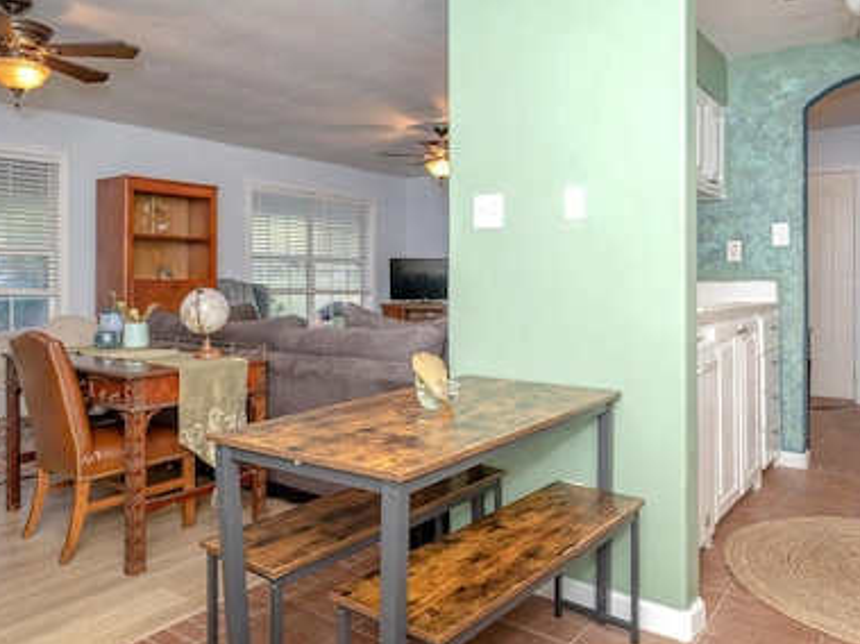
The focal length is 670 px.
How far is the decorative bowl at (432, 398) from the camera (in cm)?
190.7
